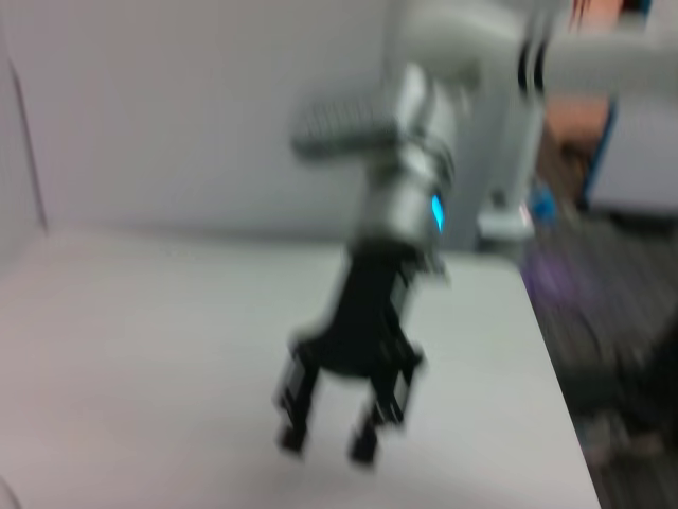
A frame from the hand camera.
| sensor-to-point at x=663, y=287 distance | 243 cm |
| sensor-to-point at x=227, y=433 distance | 57 cm |
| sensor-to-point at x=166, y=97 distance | 71 cm |
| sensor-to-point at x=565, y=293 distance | 235 cm |
